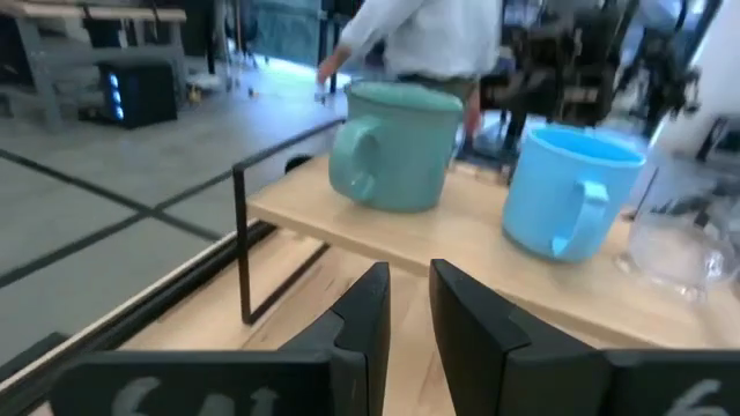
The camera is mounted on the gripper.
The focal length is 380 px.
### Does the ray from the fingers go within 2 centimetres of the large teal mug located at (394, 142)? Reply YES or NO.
YES

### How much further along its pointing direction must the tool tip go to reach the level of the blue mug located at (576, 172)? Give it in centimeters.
about 15.4 centimetres

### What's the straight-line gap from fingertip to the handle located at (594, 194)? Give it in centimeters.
about 19.0 centimetres

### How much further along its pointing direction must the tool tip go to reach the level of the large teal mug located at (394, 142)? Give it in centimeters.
about 20.9 centimetres

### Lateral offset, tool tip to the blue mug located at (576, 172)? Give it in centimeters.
right: 12.8 centimetres

